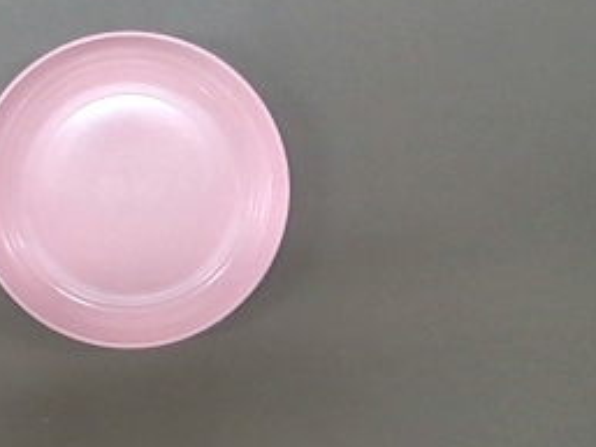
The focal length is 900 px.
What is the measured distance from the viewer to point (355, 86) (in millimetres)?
589

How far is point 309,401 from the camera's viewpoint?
2.011ft

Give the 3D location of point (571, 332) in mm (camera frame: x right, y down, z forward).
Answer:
(176, 71, 639)

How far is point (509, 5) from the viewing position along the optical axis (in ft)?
1.97

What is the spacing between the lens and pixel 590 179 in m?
0.63

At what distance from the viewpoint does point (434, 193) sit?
0.61 m

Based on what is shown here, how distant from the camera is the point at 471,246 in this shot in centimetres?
61.8

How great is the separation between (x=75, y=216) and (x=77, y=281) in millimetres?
42

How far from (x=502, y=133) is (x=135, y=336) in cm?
27.0

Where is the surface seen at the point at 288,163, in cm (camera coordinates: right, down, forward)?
(-0.7, -3.9, 58.8)

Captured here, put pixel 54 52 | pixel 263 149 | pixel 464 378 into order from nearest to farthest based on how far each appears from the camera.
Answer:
pixel 54 52, pixel 263 149, pixel 464 378

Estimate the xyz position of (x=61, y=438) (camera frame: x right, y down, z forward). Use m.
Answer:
(-0.156, 0.143, 0.585)

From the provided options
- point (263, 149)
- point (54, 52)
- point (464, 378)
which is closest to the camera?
point (54, 52)

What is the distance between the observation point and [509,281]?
2.055 ft

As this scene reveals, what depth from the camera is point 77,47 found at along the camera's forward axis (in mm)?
532

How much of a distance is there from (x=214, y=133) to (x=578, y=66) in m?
0.24

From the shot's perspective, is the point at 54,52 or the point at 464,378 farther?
the point at 464,378

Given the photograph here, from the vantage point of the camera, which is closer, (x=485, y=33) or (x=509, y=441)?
(x=485, y=33)

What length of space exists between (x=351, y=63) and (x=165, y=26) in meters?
0.12

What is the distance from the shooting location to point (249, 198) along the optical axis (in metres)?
0.57

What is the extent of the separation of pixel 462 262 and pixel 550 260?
0.06 meters

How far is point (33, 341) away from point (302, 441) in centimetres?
19.0

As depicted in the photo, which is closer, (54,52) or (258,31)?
(54,52)
